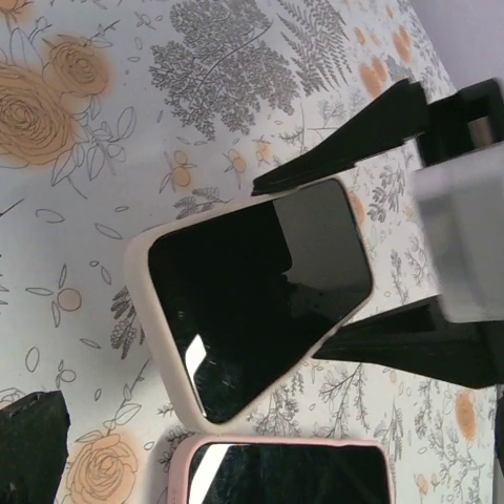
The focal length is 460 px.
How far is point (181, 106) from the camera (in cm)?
25.0
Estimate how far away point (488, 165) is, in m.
0.103
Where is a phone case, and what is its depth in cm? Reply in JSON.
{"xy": [181, 461], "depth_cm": 17.7}
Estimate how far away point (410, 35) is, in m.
0.616
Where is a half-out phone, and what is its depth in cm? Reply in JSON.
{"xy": [248, 273], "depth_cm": 17.9}
